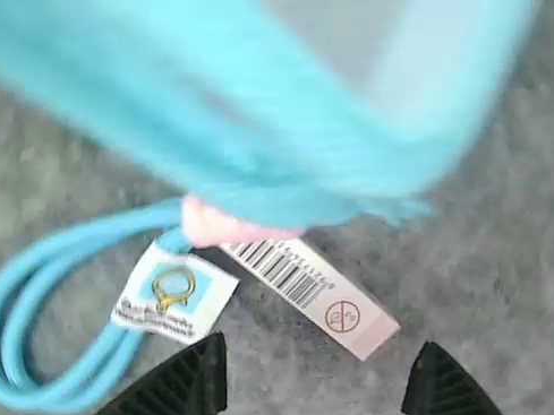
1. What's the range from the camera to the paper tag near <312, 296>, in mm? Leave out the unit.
145
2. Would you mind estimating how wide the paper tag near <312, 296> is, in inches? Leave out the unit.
0.6
